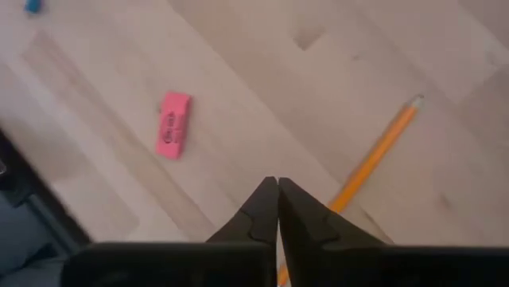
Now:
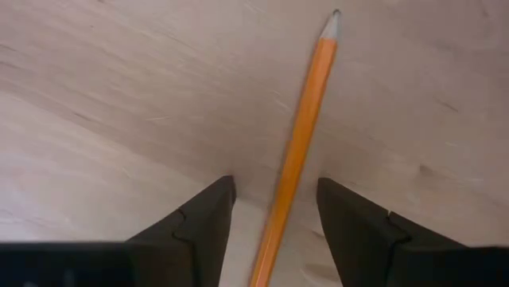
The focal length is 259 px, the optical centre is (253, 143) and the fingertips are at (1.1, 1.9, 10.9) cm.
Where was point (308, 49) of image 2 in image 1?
[400, 105]
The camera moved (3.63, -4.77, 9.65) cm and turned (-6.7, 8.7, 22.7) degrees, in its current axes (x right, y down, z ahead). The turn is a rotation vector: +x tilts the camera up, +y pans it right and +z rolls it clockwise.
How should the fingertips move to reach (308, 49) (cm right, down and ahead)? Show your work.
In image 1: (400, 105)
Lens distortion: small, but there's too little parallax to triangulate reliably
Depth ≈ 9.3 cm
Right of the camera = (x - centre x) × depth / focal length = (308 - 253) × 9.3 / 259 = 2.0 cm
Down from the camera = (y - centre y) × depth / focal length = (49 - 143) × 9.3 / 259 = -3.4 cm
From the fingertips = (right, down, depth) - fingertips = (2.0, -3.4, 9.3) - (1.1, 1.9, 10.9) = (0.9, -5.3, -1.6) cm
Is that point where the fingertips would close? no
